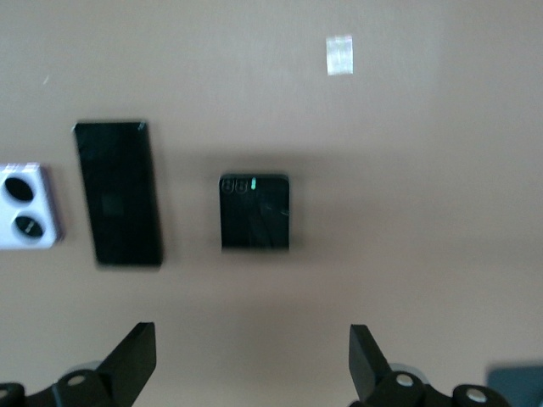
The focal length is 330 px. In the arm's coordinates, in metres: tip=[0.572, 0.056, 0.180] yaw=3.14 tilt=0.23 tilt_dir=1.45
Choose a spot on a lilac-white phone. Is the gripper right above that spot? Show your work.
Lilac-white phone: pixel (25, 218)
Where the gripper would land: (268, 214)
Gap right in the picture ~ -0.254 m
Gap up in the picture ~ -0.001 m
Picture right, in the arm's axes = (cos(yaw), sin(yaw)) = (cos(3.14), sin(3.14)) = (-1.000, 0.002)
Picture up, in the arm's axes = (-sin(yaw), cos(yaw)) = (-0.002, -1.000)
Move = gap right * picture right + gap up * picture up = -0.254 * (-1.000, 0.002) + (-0.001) * (-0.002, -1.000) = (0.254, 0.000) m
Goal = tip + move = (0.572, 0.056) + (0.254, 0.000) = (0.826, 0.056) m
Length of the move = sqrt(0.254**2 + 0.000**2) = 0.254 m
Lined up (within 0.02 m)? 0.254 >= 0.02, so no
